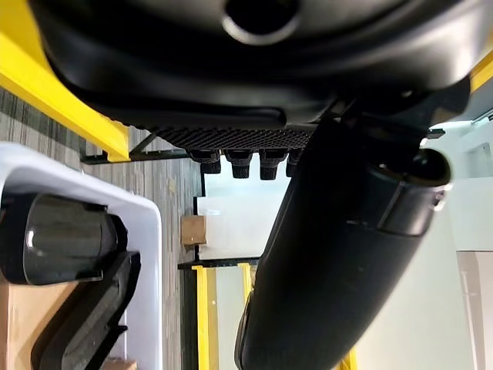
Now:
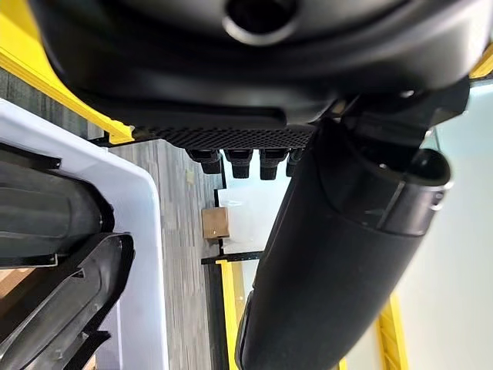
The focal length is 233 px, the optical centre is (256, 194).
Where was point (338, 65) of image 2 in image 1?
on the gripper
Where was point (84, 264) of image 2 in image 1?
[113, 276]
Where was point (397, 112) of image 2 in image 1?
on the gripper
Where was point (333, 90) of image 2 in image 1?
on the gripper
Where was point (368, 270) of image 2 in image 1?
on the gripper
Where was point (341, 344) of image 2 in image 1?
on the gripper
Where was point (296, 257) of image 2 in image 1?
on the gripper
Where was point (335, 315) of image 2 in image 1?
on the gripper
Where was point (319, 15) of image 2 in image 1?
on the gripper
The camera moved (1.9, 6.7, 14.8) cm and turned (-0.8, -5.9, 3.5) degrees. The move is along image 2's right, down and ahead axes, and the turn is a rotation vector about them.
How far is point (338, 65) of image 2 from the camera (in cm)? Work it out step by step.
Same point in image 1: it moves with the camera, so can't triangulate
Estimated depth: about 4.6 cm
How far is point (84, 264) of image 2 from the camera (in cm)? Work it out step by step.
Same point in image 1: (113, 276)
Lens distortion: small
Corrected for the turn = (113, 276) rotated by (0.8, 5.9, -3.5) degrees = (149, 275)
Disparity in x = 149 - 84 = 65 px
Pixels from centre = 149 - 256 = -107 px
Depth = (focal length * move right - pixels from centre * move ahead) / disparity = (233 * 1.9 - (-107) * 14.8) / 65 = (442.7 - (-1583.6)) / 65 = 2026.3 / 65 = 31.2 cm
